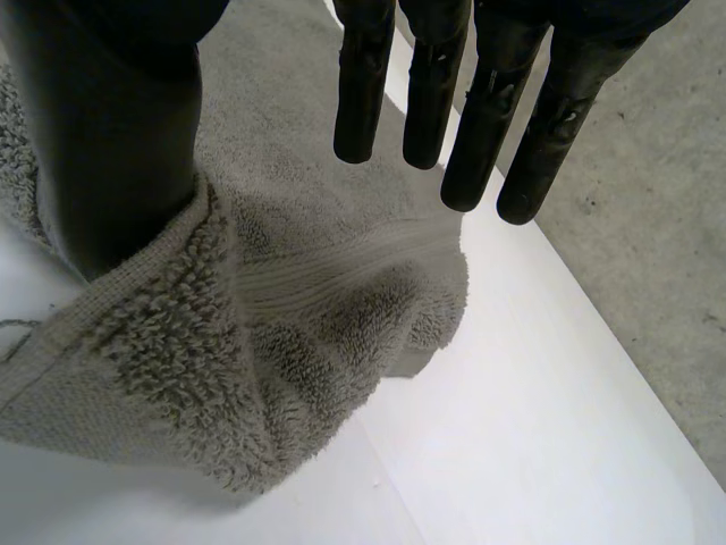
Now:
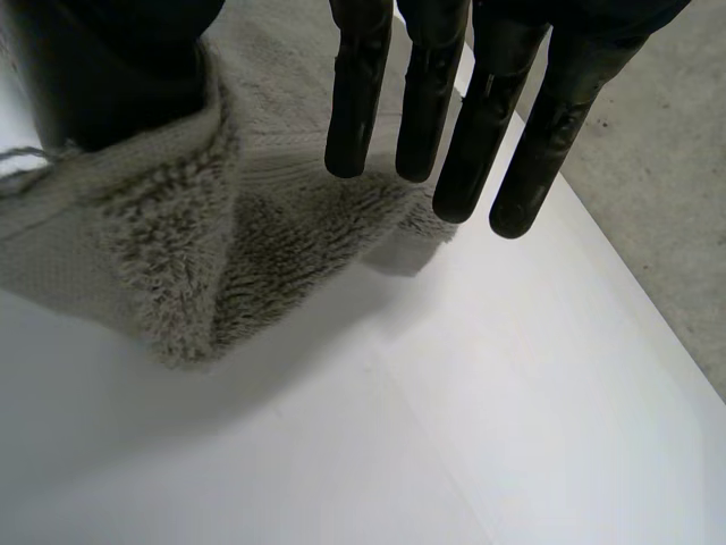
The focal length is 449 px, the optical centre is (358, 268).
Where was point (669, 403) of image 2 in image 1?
[660, 486]
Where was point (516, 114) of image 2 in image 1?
hidden
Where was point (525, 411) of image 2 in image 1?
[521, 513]
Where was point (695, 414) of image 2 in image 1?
[687, 495]
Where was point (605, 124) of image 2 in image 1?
[593, 202]
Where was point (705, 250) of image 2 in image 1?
[690, 326]
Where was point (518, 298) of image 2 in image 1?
[514, 390]
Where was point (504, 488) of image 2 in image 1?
out of view
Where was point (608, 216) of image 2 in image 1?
[598, 288]
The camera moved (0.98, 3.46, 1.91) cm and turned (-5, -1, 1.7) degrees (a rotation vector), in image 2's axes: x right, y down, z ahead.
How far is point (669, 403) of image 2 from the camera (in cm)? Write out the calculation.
Same point in image 1: (660, 486)
Lens distortion: small
Without the rotation = (660, 486) rotated by (5, 1, -1.7) degrees = (666, 433)
Shift in y = 433 − 403 = 30 px
Pixels from centre = 433 − 268 = 165 px
Depth = (focal length × move down − pixels from centre × move ahead) ÷ shift = (449 × 3.46 − 165 × 1.91) ÷ 30 = (1553.54 − 315.15) ÷ 30 = 1238.39 ÷ 30 = 41.3 cm
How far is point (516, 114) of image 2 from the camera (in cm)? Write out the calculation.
Same point in image 1: hidden, so can't triangulate
Estimated depth ≈ 62.8 cm
